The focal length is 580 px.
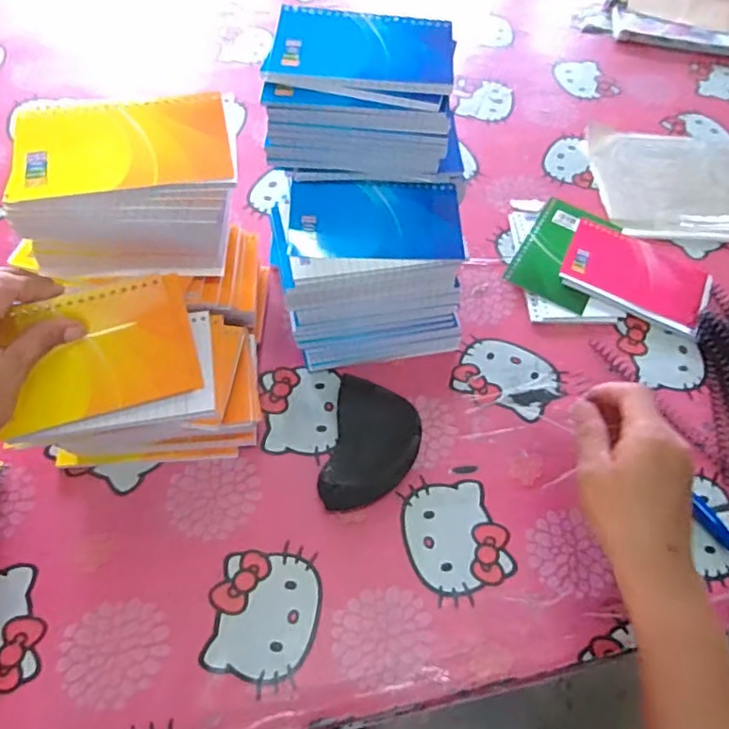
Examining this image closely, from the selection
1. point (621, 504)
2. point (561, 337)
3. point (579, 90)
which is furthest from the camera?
point (579, 90)

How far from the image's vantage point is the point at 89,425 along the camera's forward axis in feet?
1.24

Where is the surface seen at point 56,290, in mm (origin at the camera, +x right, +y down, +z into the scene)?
(-187, -45, 351)

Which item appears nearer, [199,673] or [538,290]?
[199,673]

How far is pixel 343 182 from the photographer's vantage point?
0.46m

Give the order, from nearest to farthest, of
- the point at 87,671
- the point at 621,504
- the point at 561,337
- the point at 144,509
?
the point at 621,504 < the point at 87,671 < the point at 144,509 < the point at 561,337

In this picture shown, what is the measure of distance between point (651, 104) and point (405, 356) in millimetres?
493

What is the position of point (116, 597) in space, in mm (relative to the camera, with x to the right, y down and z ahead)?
(-167, 157, 395)

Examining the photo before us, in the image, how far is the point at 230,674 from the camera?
376mm

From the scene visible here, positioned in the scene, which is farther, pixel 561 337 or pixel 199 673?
pixel 561 337

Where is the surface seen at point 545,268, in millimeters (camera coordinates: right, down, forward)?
(171, -91, 548)

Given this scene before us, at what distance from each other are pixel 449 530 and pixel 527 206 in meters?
0.35

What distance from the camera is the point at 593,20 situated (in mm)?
795

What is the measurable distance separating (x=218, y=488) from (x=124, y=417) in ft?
0.30

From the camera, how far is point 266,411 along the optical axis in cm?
46.7

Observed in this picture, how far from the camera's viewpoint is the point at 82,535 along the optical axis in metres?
0.41

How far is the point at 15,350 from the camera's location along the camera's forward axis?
0.32 metres

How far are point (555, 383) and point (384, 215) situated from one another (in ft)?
0.67

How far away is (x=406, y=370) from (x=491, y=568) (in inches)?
6.66

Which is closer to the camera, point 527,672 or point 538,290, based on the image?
point 527,672

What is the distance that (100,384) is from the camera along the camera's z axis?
1.229ft

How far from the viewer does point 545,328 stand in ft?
1.71

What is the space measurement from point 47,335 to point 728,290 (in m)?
0.57
